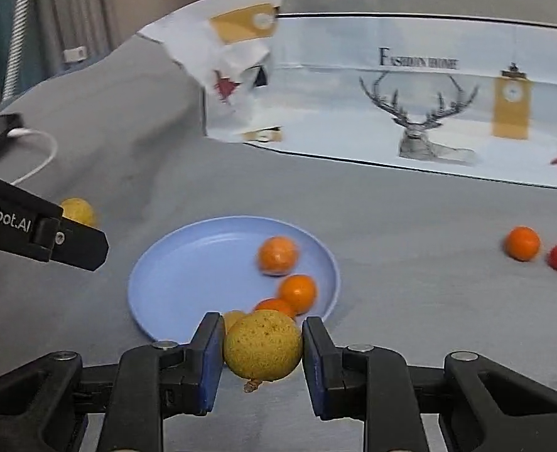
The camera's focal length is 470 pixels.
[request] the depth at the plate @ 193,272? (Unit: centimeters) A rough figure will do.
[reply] 46 cm
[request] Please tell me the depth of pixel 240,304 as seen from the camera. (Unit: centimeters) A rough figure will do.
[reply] 42 cm
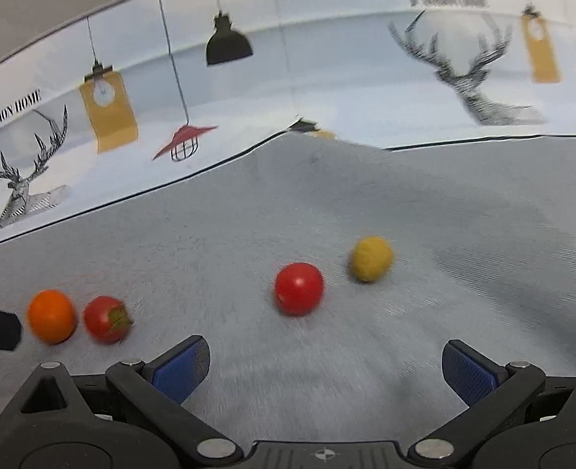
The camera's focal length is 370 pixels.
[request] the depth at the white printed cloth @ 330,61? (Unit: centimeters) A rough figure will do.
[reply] 40 cm
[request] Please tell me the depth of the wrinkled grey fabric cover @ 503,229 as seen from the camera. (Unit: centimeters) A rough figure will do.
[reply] 21 cm
